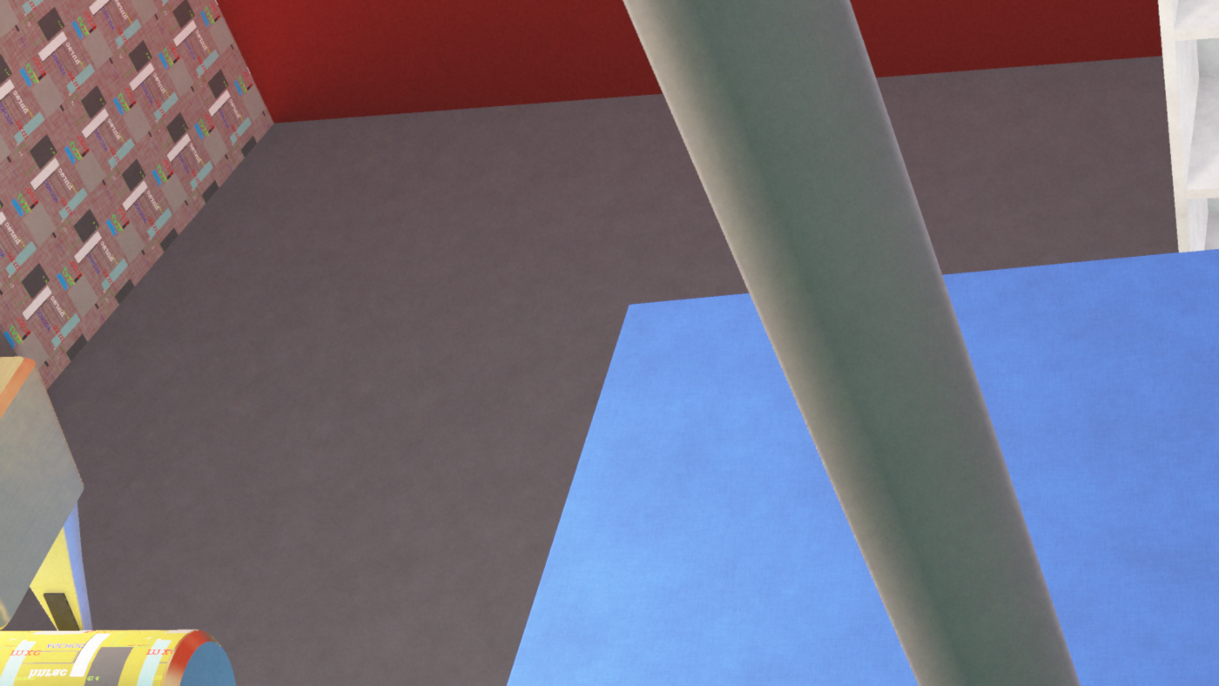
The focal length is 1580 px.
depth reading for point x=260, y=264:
10.2 feet.
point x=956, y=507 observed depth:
1.5 feet.
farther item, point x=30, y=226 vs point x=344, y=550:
Point x=30, y=226.
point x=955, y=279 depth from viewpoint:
3.7 feet.
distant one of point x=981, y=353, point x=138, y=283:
Point x=138, y=283.
